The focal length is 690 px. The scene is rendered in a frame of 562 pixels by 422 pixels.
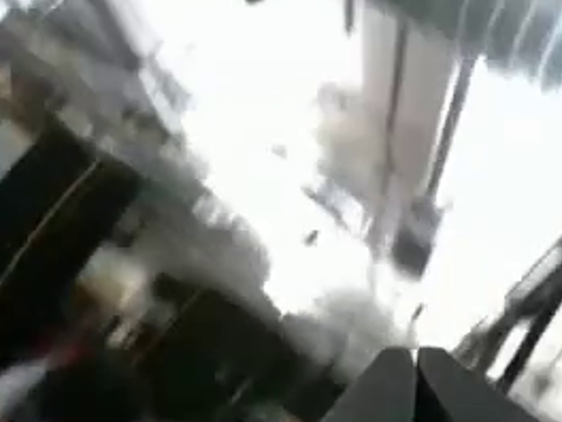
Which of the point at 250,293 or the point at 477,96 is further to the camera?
the point at 250,293

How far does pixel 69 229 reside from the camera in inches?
180.17

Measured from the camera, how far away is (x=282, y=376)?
3.973m

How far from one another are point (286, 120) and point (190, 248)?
1245 millimetres

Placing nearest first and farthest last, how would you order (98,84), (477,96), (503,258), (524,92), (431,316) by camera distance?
(524,92) → (477,96) → (503,258) → (431,316) → (98,84)

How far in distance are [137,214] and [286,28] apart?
6.301ft

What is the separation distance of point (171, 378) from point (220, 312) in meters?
0.553

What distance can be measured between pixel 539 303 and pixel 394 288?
1283 mm

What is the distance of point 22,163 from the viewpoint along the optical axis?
4.543 metres

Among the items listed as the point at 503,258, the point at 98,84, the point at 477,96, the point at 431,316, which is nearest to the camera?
the point at 477,96

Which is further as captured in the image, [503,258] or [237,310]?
[237,310]

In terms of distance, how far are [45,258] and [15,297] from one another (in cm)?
29.2

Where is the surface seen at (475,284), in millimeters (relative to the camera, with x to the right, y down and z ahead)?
(1090, 411, 3750)

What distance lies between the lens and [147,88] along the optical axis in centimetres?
434.8

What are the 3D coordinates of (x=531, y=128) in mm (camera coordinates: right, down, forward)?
(984, -322, 2649)

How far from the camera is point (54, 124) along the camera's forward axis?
465.8cm

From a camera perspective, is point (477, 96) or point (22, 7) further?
point (22, 7)

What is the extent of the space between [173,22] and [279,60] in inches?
26.19

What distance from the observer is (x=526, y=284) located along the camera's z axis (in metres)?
3.339

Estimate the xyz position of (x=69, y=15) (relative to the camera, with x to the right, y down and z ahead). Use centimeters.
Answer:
(-120.5, -111.3, 420.8)

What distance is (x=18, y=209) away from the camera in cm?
448.8

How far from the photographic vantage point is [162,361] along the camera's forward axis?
4166 mm

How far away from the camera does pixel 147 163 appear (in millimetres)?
4734
